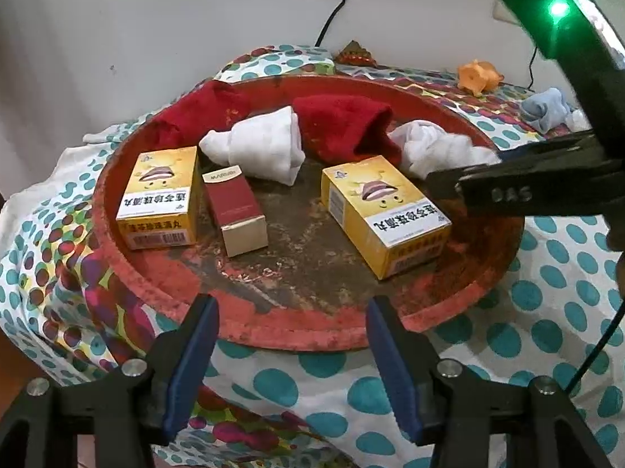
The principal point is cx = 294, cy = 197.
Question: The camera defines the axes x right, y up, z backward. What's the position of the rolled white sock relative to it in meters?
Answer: [-0.026, 0.043, -0.253]

